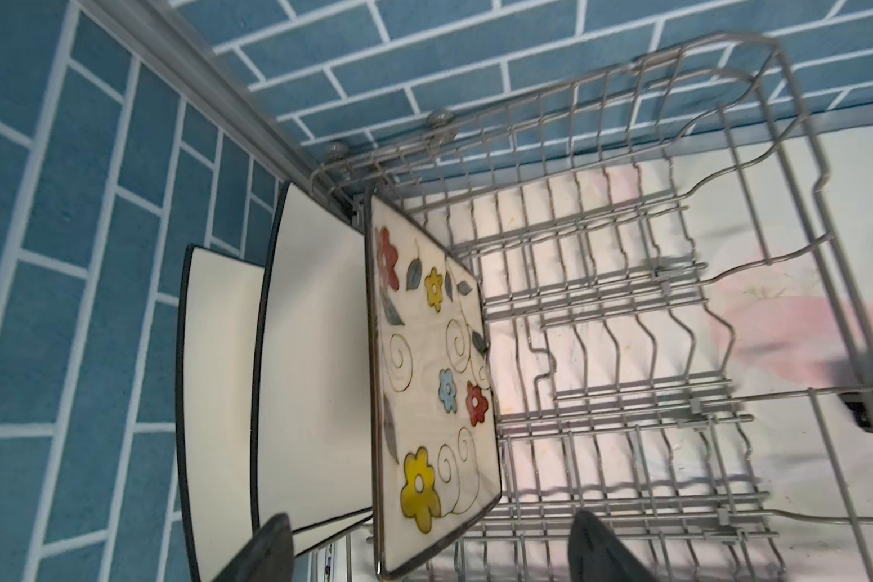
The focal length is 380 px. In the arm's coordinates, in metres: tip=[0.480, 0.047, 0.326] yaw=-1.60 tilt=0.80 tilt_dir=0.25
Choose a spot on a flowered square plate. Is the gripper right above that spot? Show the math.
Flowered square plate: at (429, 379)
Spot straight below the gripper: (518, 447)
Offset right in the picture ~ -0.051 m
Offset up in the picture ~ 0.051 m
Picture right, in the arm's axes = (cos(yaw), sin(yaw)) = (cos(-1.60), sin(-1.60)) = (-0.029, -1.000)
Picture up, in the arm's axes = (-sin(yaw), cos(yaw)) = (1.000, -0.029)
Move = offset right * picture right + offset up * picture up = -0.051 * (-0.029, -1.000) + 0.051 * (1.000, -0.029) = (0.052, 0.050) m
Target = tip + move = (0.480, 0.047) + (0.052, 0.050) = (0.532, 0.097) m
Length of the move = sqrt(0.052**2 + 0.050**2) = 0.072 m
Lined up (within 0.02 m)? 0.072 >= 0.02, so no
